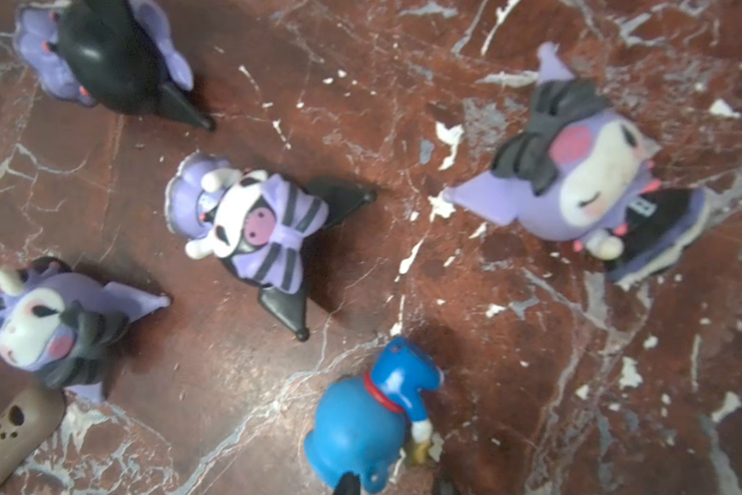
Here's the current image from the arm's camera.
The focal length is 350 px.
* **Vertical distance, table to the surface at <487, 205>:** 19 millimetres
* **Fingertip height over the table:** 32 millimetres
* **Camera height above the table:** 128 millimetres
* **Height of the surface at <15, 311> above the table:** 34 millimetres
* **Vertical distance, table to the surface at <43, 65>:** 29 millimetres
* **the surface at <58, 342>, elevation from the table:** 27 millimetres
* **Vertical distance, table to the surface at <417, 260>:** 0 millimetres
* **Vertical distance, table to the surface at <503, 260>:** 0 millimetres
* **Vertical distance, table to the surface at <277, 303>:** 21 millimetres
